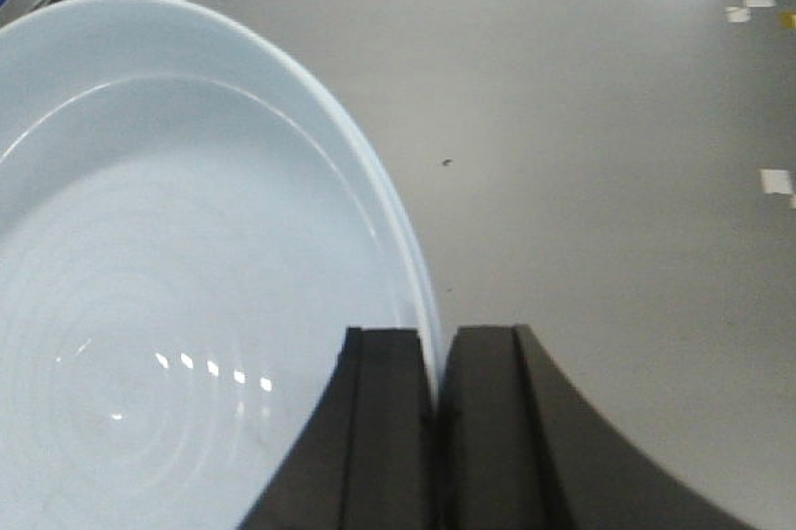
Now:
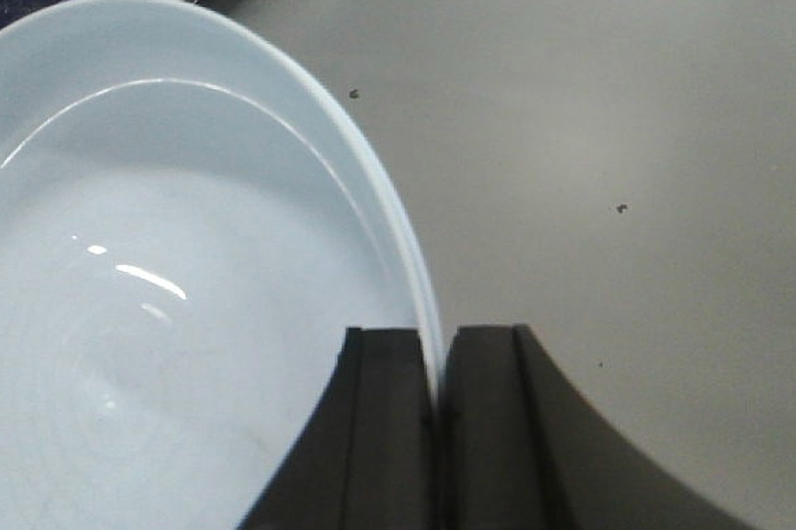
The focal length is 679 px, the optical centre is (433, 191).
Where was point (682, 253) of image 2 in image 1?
[523, 208]
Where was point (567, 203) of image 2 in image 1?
[415, 187]
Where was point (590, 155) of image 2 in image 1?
[428, 140]
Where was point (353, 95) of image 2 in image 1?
hidden
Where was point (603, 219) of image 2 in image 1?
[450, 193]
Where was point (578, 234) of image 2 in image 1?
[430, 211]
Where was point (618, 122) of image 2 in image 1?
[447, 106]
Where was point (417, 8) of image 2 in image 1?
hidden
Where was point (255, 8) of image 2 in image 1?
hidden
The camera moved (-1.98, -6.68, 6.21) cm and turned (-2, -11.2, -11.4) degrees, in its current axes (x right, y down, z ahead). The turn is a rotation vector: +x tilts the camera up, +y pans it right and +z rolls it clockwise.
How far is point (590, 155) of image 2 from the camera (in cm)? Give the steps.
Match in image 1: (428, 140)
Lens distortion: small
Corrected for the turn = (428, 140) rotated by (2, 11.2, 11.4) degrees = (575, 128)
Shift in y = 128 - 155 = -27 px
Pixels from centre = 128 - 191 = -63 px
Depth = (focal length · move down - pixels from centre · move ahead) / shift = (679 · (-6.68) - (-63) · 6.21) / (-27) = (-4535.72 - (-391.23)) / (-27) = -4144.49 / (-27) = 153.5 cm
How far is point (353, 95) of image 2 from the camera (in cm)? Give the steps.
Match in image 1: hidden, so can't triangulate
Estimated depth ≈ 180.0 cm
